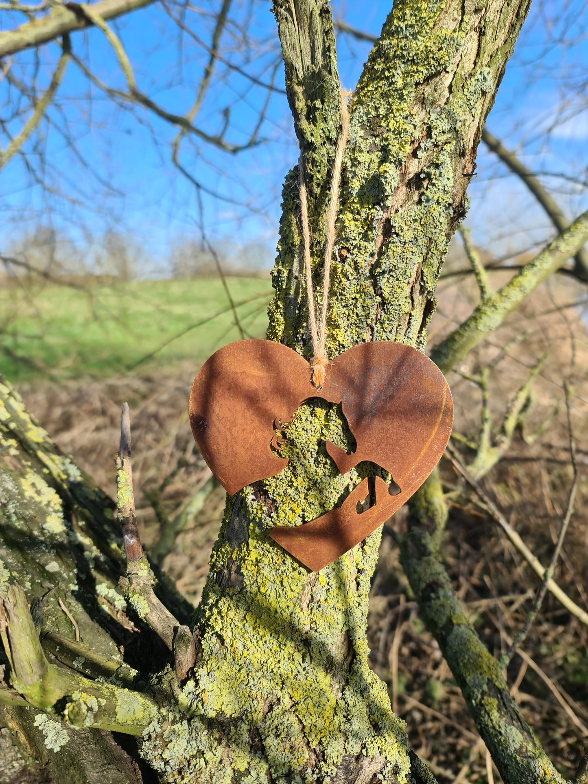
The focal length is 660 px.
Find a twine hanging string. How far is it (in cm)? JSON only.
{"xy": [331, 217], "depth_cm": 35.5}
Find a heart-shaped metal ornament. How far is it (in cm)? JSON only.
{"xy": [371, 410], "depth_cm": 37.1}
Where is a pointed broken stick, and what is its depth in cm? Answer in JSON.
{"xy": [139, 563], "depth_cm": 39.2}
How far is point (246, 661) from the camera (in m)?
0.371
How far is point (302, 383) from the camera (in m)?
0.370
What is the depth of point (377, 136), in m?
0.366
